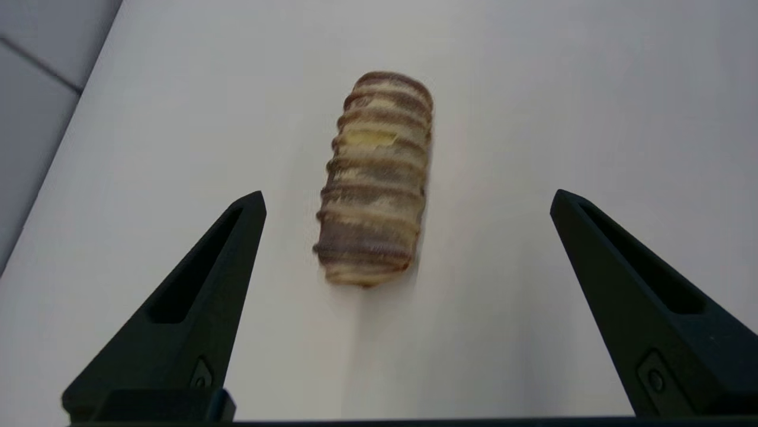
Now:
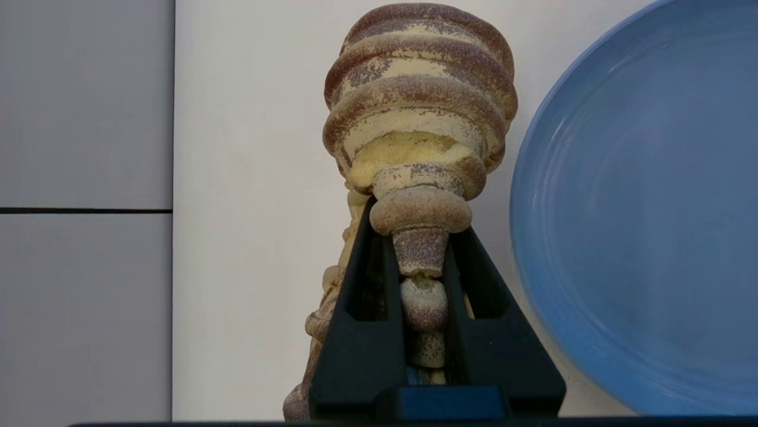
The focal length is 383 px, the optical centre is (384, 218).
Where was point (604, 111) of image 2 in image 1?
out of view
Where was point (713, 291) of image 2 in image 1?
out of view
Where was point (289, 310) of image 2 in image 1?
out of view
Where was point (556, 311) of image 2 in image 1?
out of view
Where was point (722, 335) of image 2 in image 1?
out of view
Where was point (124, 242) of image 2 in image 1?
out of view
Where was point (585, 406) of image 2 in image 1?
out of view
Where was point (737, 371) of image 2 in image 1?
out of view
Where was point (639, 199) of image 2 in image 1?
out of view
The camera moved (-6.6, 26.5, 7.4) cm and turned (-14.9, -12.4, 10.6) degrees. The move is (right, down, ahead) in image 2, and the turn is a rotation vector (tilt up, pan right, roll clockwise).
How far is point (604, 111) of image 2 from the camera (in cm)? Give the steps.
Match in image 1: out of view, so can't triangulate
Depth by eye ~ 18.8 cm
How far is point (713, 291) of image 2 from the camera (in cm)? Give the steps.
Match in image 1: out of view, so can't triangulate
Depth by eye ~ 17.7 cm
